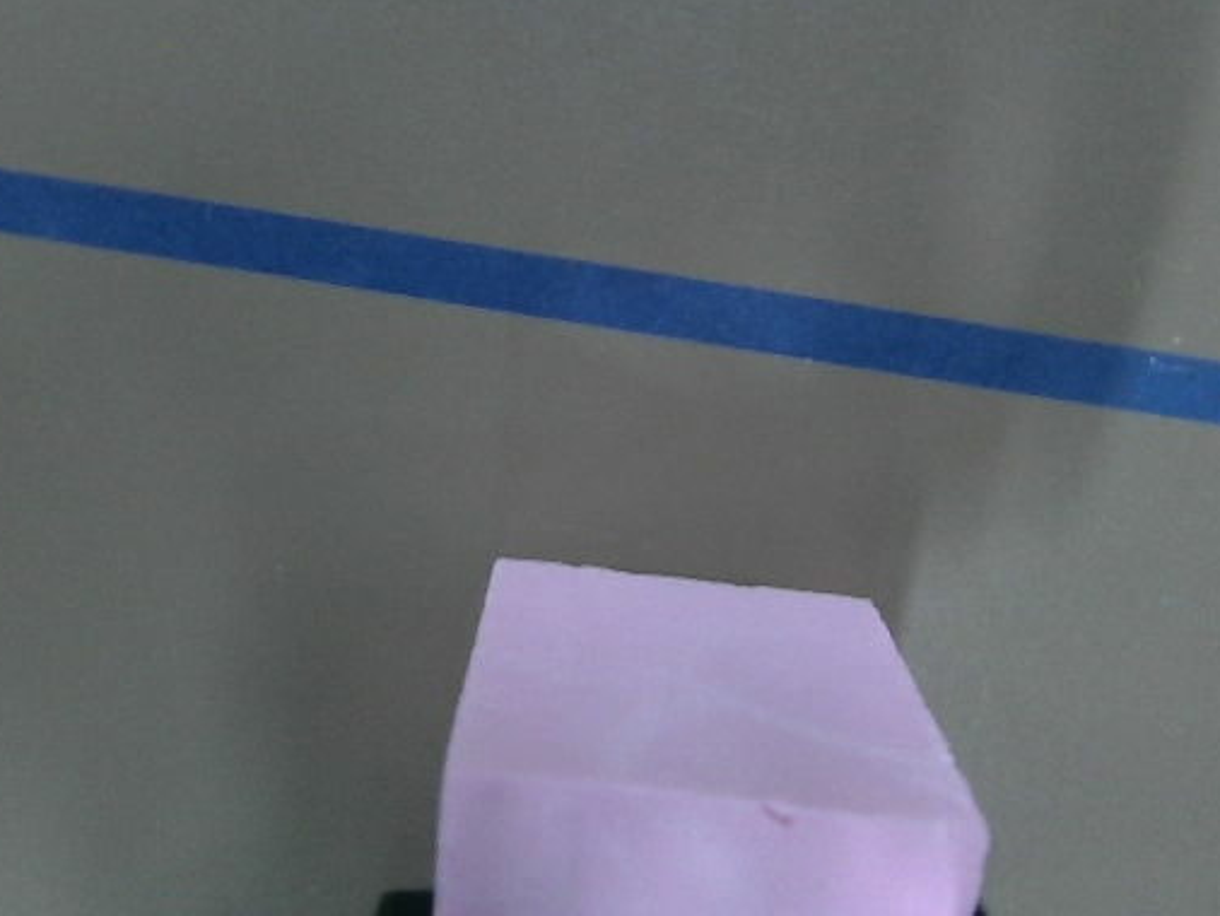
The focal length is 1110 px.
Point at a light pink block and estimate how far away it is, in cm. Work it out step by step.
Pixel: (673, 748)
Edge pixels: (452, 737), (941, 737)
Size in pixels = 941 − 452 = 489 px
Physical size ≈ 5.3 cm
Depth = focal length × physical size ÷ size in pixels = 1110 × 5.3 ÷ 489 = 12.0 cm
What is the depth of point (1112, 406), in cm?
17.7
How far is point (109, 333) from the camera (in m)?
0.176
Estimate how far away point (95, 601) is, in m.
0.187
